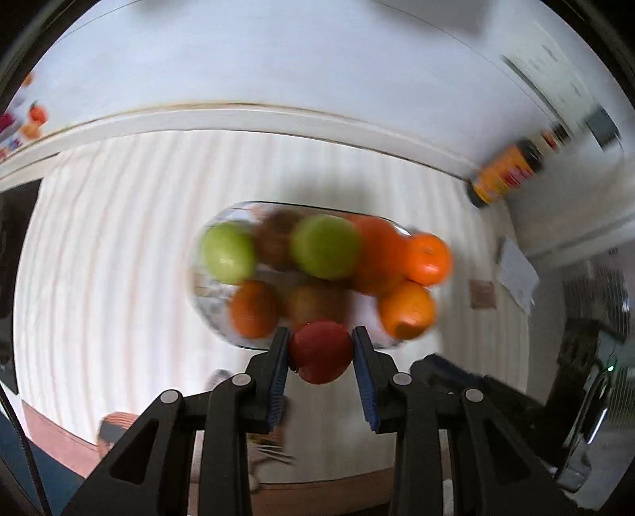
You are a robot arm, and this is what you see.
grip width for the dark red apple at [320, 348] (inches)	1
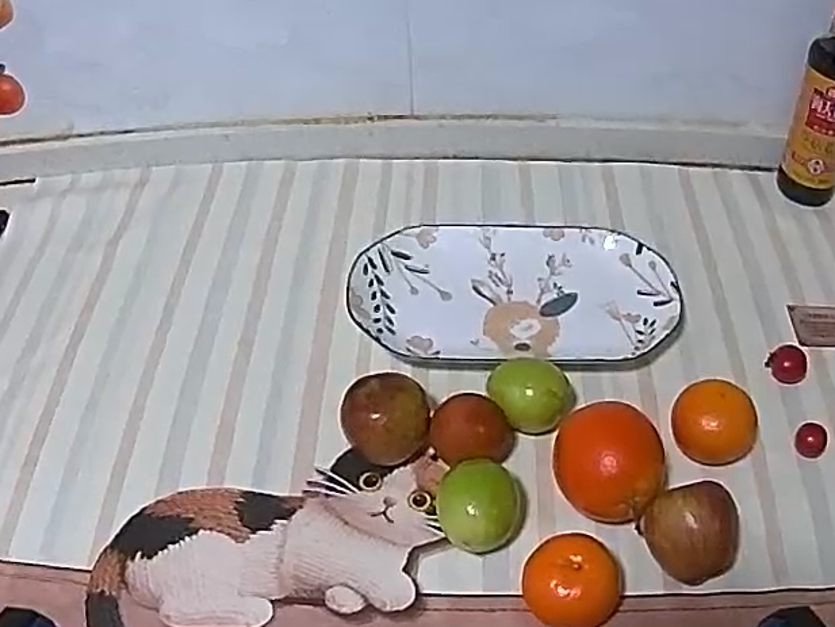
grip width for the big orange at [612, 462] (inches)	3
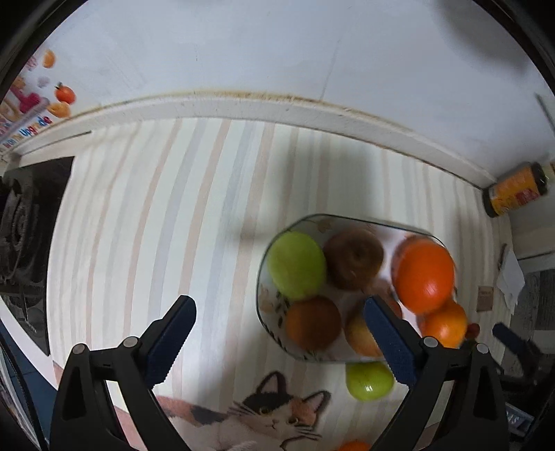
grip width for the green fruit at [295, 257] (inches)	2
